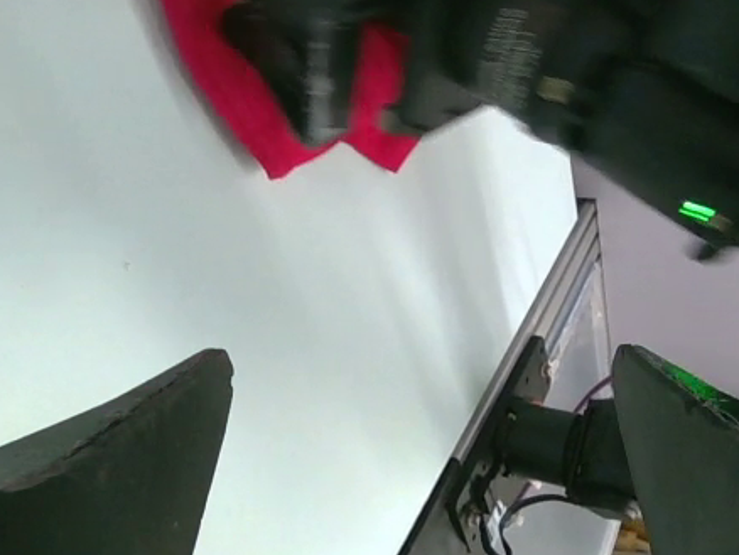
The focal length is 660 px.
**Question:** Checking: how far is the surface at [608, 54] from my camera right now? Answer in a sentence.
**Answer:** I'd say 18.5 centimeters.

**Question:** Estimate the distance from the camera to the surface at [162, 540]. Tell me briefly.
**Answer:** 11.4 centimeters, roughly.

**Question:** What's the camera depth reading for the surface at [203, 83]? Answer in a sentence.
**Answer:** It's about 27.4 centimeters away.

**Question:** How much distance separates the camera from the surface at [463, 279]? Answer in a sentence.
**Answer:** The camera is 48.9 centimeters from the surface at [463, 279].

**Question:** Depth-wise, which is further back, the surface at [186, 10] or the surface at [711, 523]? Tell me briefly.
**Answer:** The surface at [186, 10], by depth.

